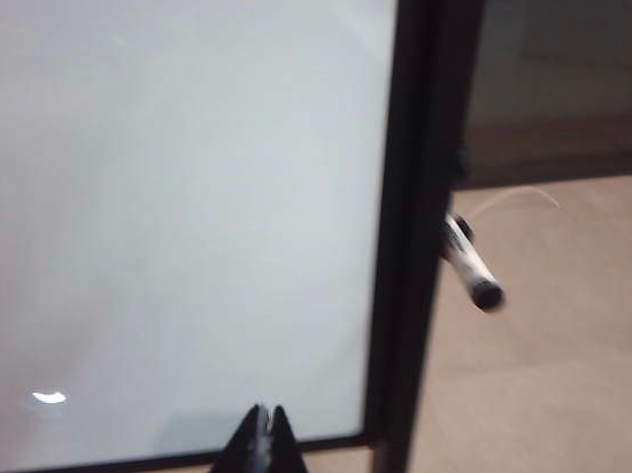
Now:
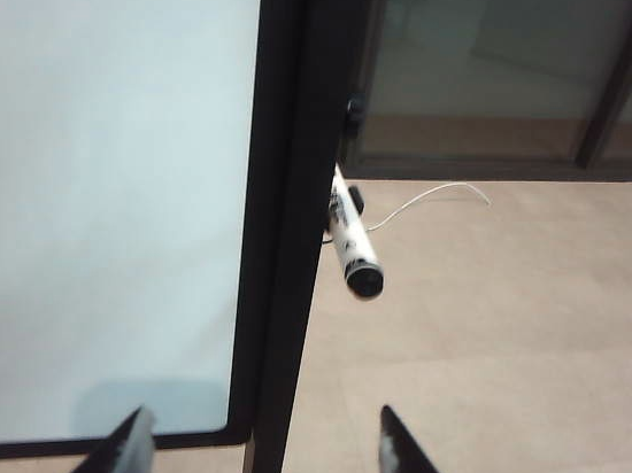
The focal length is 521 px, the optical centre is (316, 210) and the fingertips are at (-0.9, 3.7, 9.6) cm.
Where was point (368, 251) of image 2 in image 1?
[487, 272]
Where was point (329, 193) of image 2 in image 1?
[440, 224]
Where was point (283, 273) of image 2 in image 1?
[408, 297]
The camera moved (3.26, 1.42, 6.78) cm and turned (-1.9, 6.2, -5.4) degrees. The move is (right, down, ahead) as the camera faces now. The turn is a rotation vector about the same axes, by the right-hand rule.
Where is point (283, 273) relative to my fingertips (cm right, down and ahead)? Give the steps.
In image 1: (408, 297)
Lens distortion: small
Without the rotation = (408, 297) rotated by (1.9, -6.2, 5.4) degrees = (343, 284)
Shift in x = 343 - 283 = 60 px
Pixels from centre = 343 - 316 = 27 px
Depth = (focal length · move right - pixels from centre · move ahead) / shift = (521 · 3.26 - 27 · 6.78) / 60 = (1698.46 - 183.06) / 60 = 1515.4 / 60 = 25.3 cm
Right of the camera = (x - centre x) · depth / focal length = (283 - 316) · 25.3 / 521 = -1.6 cm
Down from the camera = (y - centre y) · depth / focal length = (273 - 210) · 25.3 / 521 = 3.1 cm
Offset = (right, down, depth) - fingertips = (-1.6, 3.1, 25.3) - (-0.9, 3.7, 9.6) = (-0.7, -0.6, 15.7) cm
Between the fingers? no
